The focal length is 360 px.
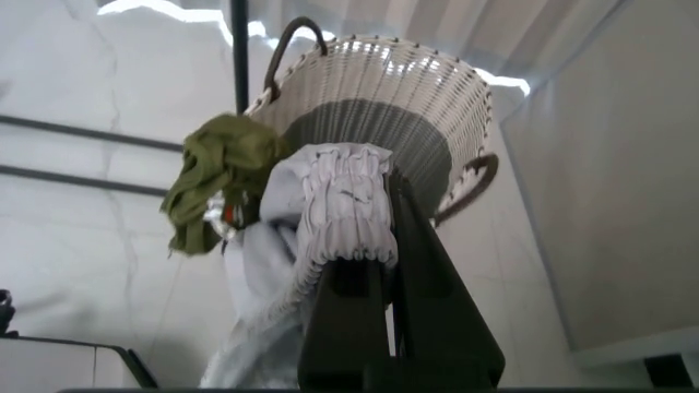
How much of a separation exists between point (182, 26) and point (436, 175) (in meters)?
1.02

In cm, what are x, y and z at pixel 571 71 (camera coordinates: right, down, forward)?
(68.7, -38.4, 107.6)

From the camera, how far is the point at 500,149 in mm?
1214

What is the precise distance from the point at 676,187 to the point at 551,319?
415 mm

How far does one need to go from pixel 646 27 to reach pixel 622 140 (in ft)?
0.94

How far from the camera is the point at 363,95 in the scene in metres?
0.72

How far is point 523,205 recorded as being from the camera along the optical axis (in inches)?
43.07

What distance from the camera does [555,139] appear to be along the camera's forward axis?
1055mm

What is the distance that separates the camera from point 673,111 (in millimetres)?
756

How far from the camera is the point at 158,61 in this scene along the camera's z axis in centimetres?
110.0

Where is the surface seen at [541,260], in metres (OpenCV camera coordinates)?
(0.549, 0.180, 0.999)

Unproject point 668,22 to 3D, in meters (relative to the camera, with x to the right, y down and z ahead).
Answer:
(0.740, -0.401, 0.808)

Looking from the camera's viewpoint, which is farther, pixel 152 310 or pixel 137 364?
pixel 152 310

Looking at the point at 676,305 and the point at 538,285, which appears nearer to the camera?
the point at 676,305

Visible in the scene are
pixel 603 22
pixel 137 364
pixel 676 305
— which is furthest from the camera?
pixel 603 22

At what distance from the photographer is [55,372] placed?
0.45 metres

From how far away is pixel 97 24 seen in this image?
112.7cm

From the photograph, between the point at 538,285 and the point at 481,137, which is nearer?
the point at 481,137

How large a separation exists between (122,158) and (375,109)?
0.66 meters

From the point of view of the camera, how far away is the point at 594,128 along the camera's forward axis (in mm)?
938

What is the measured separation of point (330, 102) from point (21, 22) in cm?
107.7

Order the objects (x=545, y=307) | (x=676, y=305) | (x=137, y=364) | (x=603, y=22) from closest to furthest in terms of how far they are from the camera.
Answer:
(x=137, y=364) → (x=676, y=305) → (x=545, y=307) → (x=603, y=22)

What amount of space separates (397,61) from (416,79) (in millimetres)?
55
